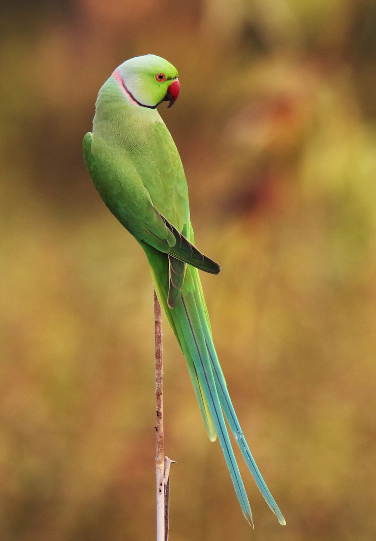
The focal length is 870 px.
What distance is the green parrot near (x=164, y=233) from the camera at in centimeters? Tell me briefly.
The green parrot near (x=164, y=233) is at a depth of 61.7 cm.
